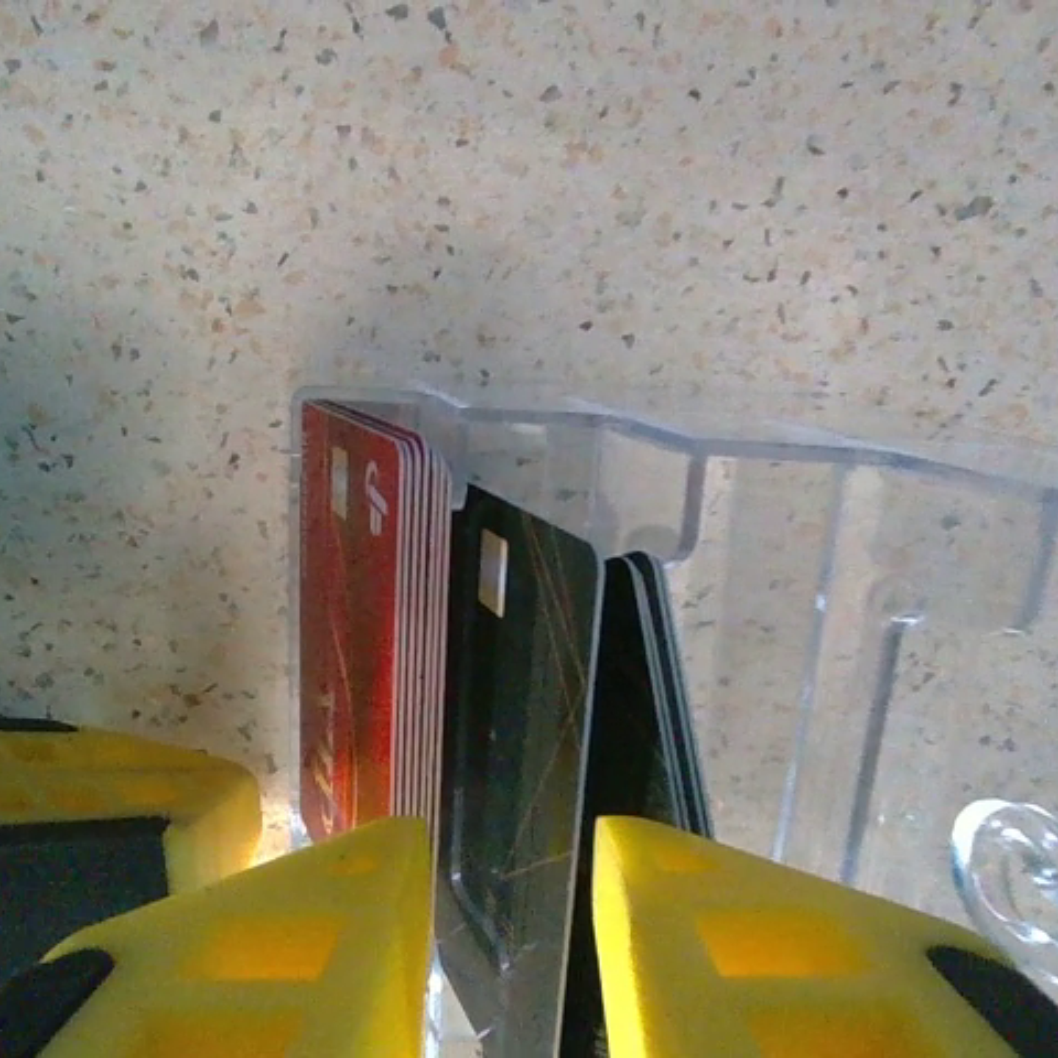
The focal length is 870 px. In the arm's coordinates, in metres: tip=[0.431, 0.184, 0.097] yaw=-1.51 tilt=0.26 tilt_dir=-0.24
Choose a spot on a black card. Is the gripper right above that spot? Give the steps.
Black card: pixel (519, 750)
Going straight down, the gripper lands at: (498, 764)
Offset right in the picture ≈ 0.003 m
Offset up in the picture ≈ 0.001 m
Picture right, in the arm's axes = (cos(yaw), sin(yaw)) = (cos(-1.51), sin(-1.51)) = (0.061, -0.998)
Picture up, in the arm's axes = (-sin(yaw), cos(yaw)) = (0.998, 0.061)
Move = offset right × picture right + offset up × picture up = 0.003 × (0.061, -0.998) + 0.001 × (0.998, 0.061) = (0.001, -0.003) m
Goal = tip + move = (0.431, 0.184) + (0.001, -0.003) = (0.432, 0.181) m
Distance to move = √(0.001² + (-0.003)²) = 0.003 m
Lined up (within 0.02 m)? 0.003 < 0.02, so yes
